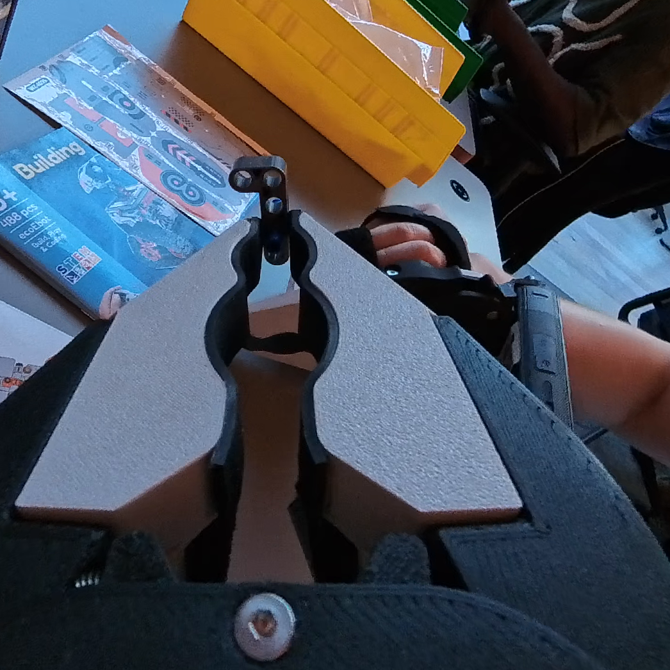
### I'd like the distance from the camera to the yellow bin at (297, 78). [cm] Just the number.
45.9

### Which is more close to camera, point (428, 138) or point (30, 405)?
point (30, 405)

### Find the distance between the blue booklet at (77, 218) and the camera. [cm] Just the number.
26.8

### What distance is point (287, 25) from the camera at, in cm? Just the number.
42.2

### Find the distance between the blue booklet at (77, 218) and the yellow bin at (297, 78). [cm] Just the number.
28.3

